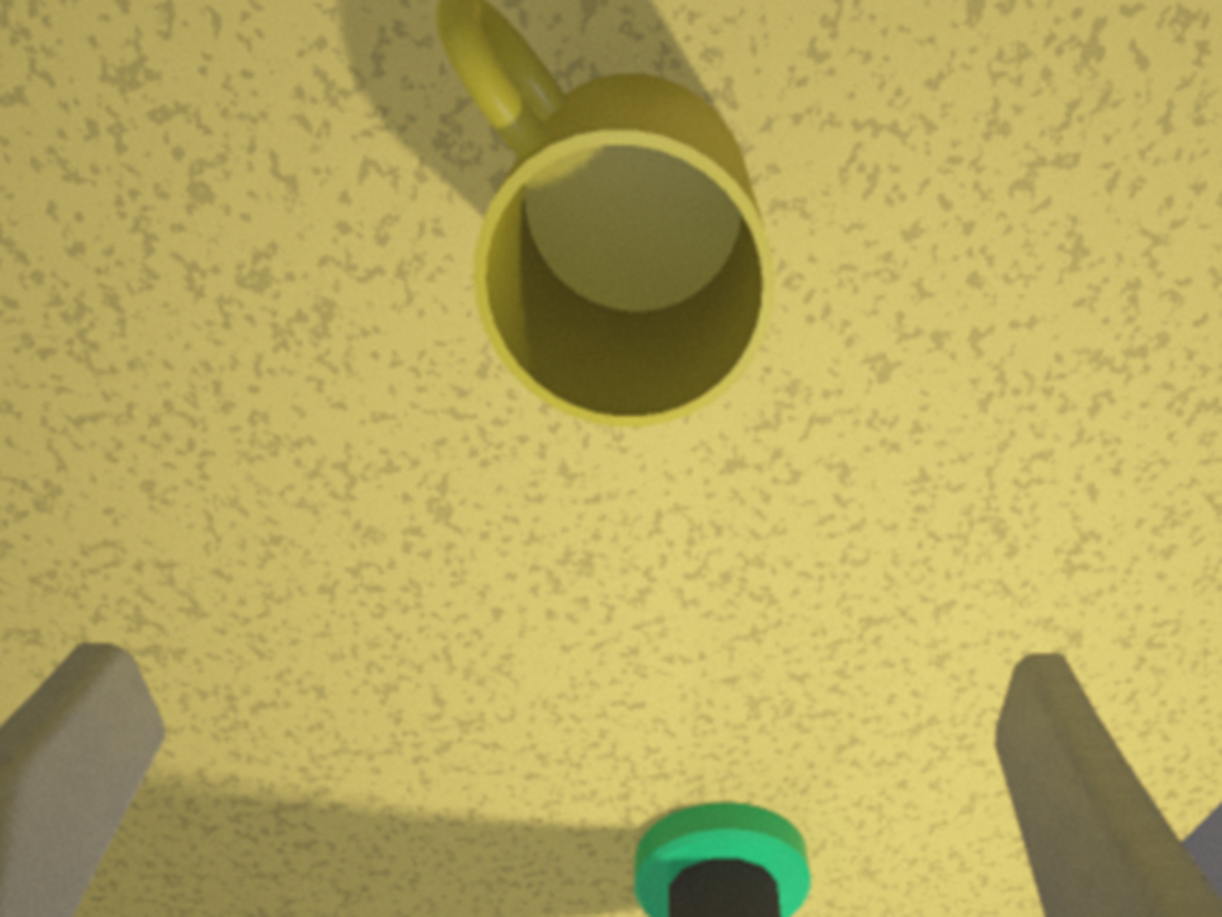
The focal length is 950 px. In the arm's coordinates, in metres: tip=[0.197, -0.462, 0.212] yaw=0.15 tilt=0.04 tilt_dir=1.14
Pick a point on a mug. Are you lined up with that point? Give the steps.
Mug: pixel (611, 232)
Where the gripper would land: (631, 214)
Offset right in the image ≈ -0.006 m
Offset up in the image ≈ -0.005 m
Image right, in the arm's axes = (cos(yaw), sin(yaw)) = (cos(0.15), sin(0.15)) = (0.989, 0.149)
Image up, in the arm's axes = (-sin(yaw), cos(yaw)) = (-0.149, 0.989)
Move = offset right * image right + offset up * image up = -0.006 * (0.989, 0.149) + (-0.005) * (-0.149, 0.989) = (-0.005, -0.006) m
Target = tip + move = (0.197, -0.462) + (-0.005, -0.006) = (0.192, -0.468) m
Length of the move = sqrt((-0.005)^2 + (-0.006)^2) = 0.008 m
Lined up (within 0.02 m)? 0.008 < 0.02, so yes
